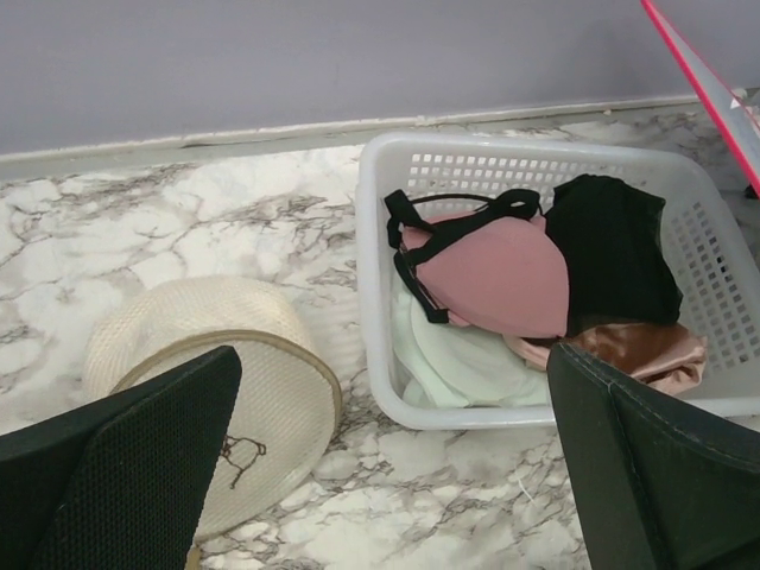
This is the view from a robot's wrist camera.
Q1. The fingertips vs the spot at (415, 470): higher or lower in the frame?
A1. higher

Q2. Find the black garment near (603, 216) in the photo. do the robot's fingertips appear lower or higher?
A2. lower

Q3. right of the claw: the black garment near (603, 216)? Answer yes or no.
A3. yes

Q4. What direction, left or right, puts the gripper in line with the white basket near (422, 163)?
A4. right

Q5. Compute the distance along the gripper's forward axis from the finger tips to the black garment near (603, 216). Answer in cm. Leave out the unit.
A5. 26.1

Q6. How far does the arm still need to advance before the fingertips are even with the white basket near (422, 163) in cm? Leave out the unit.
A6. 31.5

